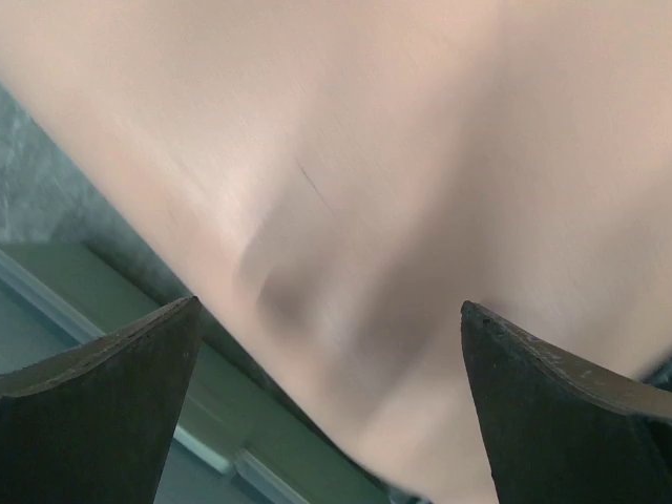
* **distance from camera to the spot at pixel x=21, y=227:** 45 cm.
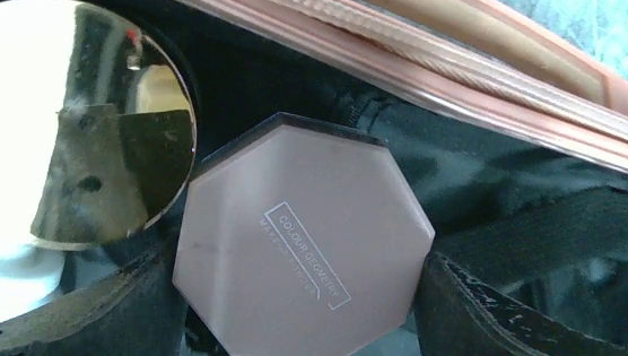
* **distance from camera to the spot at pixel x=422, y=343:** 14 cm.
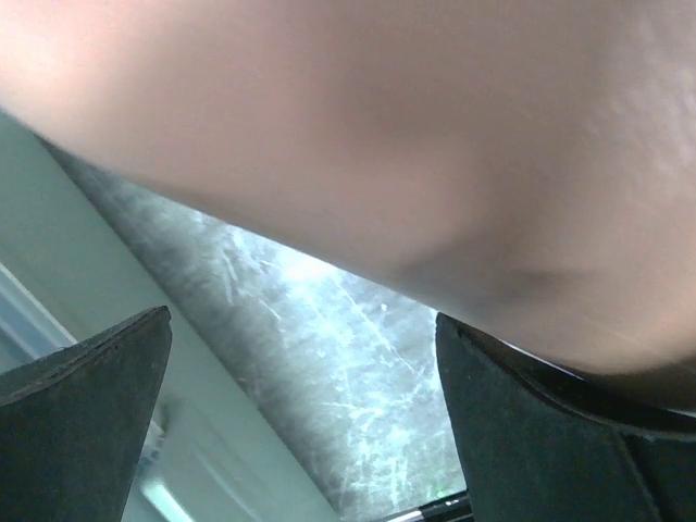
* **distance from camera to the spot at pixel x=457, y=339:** 13 cm.
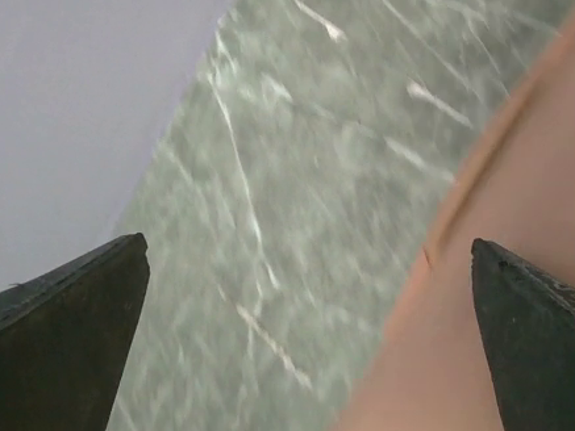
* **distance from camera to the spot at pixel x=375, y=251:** 40 cm.
